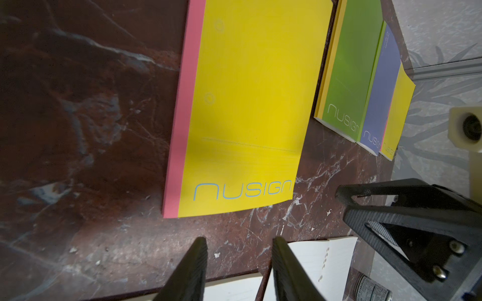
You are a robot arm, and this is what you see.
Question: Measured horizontally, which side edge of the photo is a shorter distance from the purple notebook: left or right?
Answer: right

Question: From the camera's view, does the purple notebook add to the count of things on the gripper's right side?
Answer: yes

